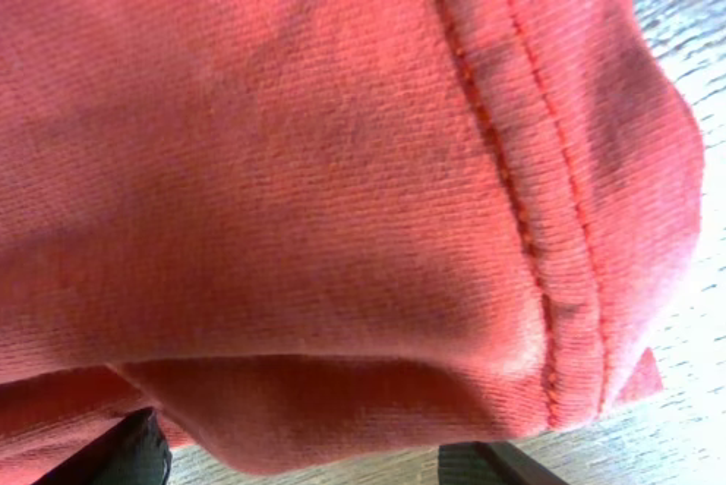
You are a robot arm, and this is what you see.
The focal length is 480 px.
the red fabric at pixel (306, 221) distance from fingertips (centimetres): 4.9
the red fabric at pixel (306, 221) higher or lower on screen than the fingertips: higher
